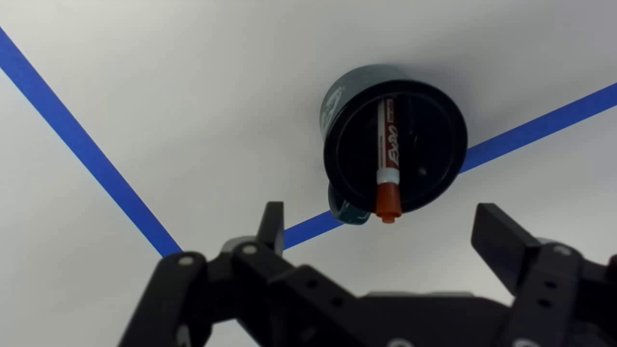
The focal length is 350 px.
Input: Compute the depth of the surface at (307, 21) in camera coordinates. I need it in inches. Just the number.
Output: 11.6
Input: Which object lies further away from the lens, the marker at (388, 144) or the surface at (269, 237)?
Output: marker at (388, 144)
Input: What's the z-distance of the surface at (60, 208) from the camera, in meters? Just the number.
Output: 0.356
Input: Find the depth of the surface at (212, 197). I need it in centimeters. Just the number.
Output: 36.3
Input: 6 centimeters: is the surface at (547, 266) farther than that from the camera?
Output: yep
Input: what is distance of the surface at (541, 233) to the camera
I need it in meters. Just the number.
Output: 0.419
